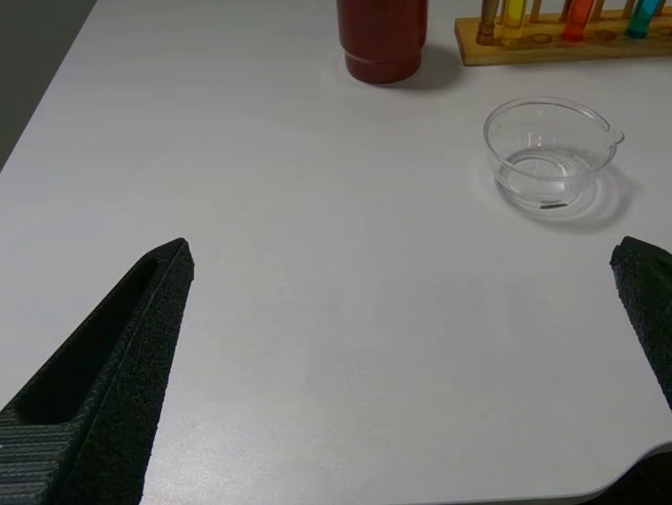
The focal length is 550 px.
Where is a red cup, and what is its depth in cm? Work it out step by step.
Location: (381, 8)
Opposite edges: (339, 27), (426, 27)
Size in pixels = 426 − 339 = 87 px
True size ≈ 7.3 cm
Distance from the camera = focal length × true size ÷ size in pixels = 550 × 7.3 ÷ 87 = 46.1 cm
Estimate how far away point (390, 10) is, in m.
0.431
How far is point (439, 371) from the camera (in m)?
0.307
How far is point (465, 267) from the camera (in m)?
0.353
